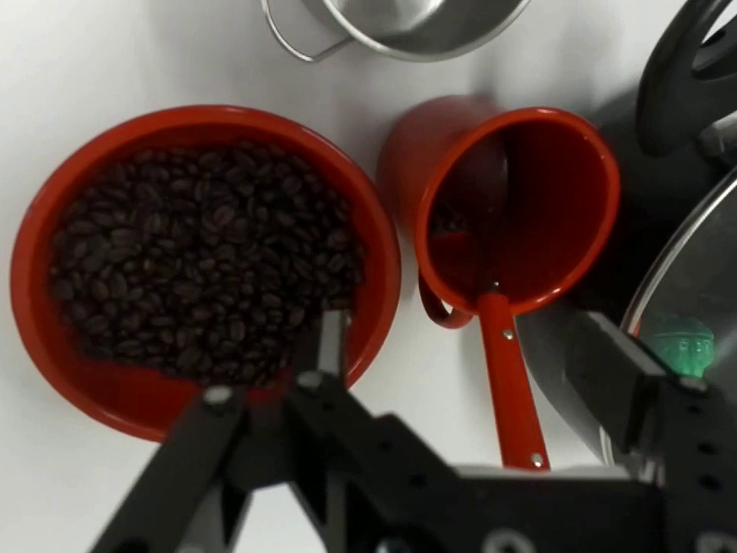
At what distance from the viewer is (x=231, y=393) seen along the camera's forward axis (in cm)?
11.8

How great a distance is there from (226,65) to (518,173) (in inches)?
5.86

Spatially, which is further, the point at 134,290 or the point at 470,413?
the point at 470,413

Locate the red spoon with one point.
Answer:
(513,385)

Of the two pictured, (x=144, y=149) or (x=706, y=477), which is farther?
(x=144, y=149)

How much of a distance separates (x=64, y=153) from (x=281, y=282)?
0.112 metres

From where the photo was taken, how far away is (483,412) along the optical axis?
15.26 inches

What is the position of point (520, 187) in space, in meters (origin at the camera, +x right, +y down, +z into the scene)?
(0.076, -0.045, 0.286)

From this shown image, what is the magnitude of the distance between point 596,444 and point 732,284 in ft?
0.316

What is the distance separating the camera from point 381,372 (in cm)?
34.9

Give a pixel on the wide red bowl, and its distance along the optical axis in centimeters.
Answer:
[207, 115], 21.3 centimeters

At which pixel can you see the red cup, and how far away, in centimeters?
(545,223), 26.5 centimeters

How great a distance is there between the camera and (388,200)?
0.275 m

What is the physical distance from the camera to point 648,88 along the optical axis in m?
0.195

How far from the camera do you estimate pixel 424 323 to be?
1.117ft

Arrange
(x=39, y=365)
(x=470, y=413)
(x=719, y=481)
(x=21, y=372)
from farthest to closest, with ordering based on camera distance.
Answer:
(x=470, y=413), (x=21, y=372), (x=39, y=365), (x=719, y=481)

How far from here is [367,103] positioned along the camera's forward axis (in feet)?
0.901

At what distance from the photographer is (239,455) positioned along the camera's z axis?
110 mm

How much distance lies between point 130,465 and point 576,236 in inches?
10.98

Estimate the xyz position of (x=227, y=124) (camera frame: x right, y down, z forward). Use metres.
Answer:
(-0.055, -0.060, 0.219)
